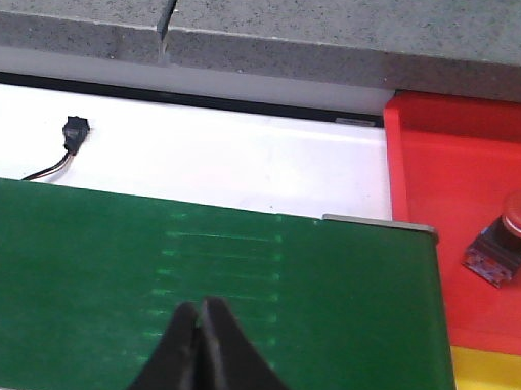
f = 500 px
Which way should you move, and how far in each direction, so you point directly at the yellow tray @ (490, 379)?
Right 20 cm, then down 17 cm.
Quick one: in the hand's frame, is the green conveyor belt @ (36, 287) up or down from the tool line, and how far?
Down 9 cm.
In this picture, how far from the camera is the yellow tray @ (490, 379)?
35 cm.
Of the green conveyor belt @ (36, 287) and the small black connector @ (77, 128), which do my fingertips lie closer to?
The green conveyor belt.
